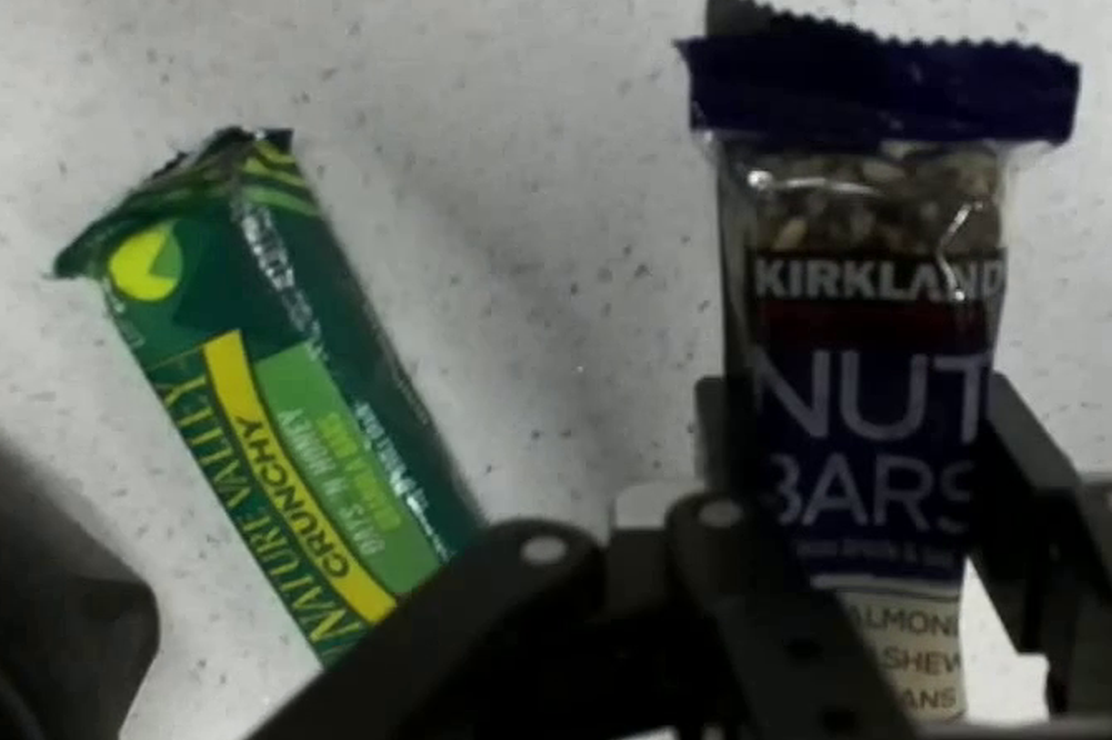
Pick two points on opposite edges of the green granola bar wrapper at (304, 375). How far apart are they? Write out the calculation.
Physical span ≈ 4.2 cm
Edge pixels: (192, 453), (379, 325)
Span in the image = √((379 - 192)² + (453 - 325)²) = 227 px
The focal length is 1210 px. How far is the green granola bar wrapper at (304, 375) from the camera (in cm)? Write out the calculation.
Depth = focal length × physical span / span in the image = 1210 × 4.2 / 227 = 22.4 cm
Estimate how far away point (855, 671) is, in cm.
9.3
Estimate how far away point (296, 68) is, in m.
0.220
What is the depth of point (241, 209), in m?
0.208
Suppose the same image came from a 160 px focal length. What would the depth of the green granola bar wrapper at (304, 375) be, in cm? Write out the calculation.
Depth = focal length × physical span / span in the image = 160 × 4.2 / 227 = 3.0 cm
